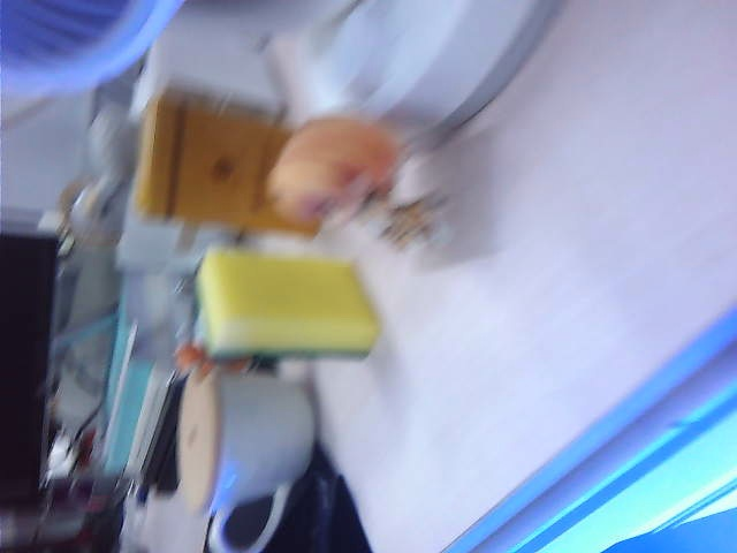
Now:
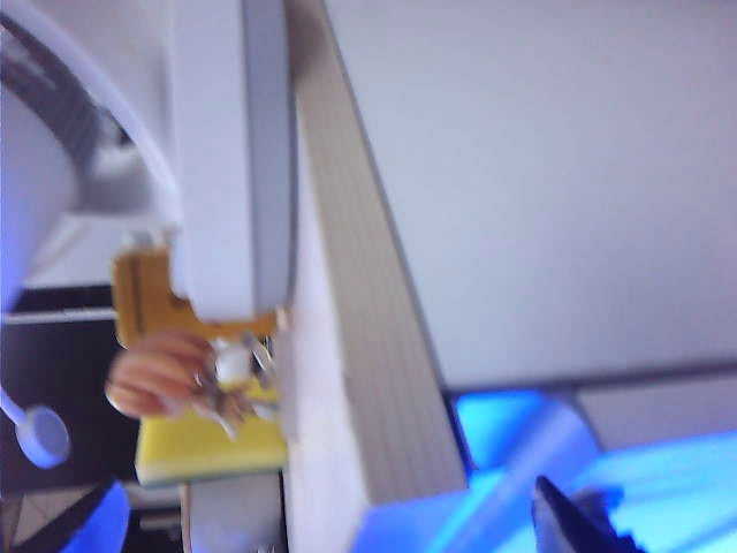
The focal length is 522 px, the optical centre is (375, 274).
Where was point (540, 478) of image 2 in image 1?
on the gripper
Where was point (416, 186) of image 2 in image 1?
out of view
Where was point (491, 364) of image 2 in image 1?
out of view
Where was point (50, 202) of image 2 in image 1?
out of view
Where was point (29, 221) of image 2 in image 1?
out of view
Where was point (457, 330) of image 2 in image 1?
out of view
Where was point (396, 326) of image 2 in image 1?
out of view
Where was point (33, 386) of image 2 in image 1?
out of view
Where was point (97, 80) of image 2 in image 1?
out of view
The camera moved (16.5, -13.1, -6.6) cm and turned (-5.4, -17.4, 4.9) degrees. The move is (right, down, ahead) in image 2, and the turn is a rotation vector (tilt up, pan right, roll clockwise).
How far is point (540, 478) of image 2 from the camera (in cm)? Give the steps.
Match in image 1: it moves with the camera, so can't triangulate
Depth ≈ 9.4 cm
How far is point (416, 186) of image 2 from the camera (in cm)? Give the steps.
Match in image 1: out of view, so can't triangulate
Depth ≈ 18.5 cm
